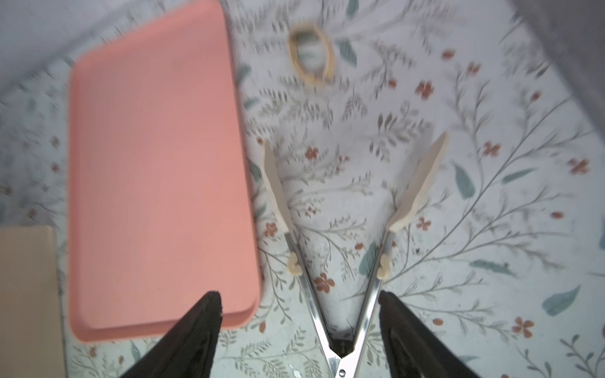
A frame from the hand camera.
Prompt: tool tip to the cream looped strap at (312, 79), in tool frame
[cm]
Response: 1.5 cm to the right, 7.9 cm up, 18.7 cm forward.

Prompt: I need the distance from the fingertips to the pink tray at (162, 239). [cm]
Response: Around 23.2 cm.

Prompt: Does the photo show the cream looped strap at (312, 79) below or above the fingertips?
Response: Above.

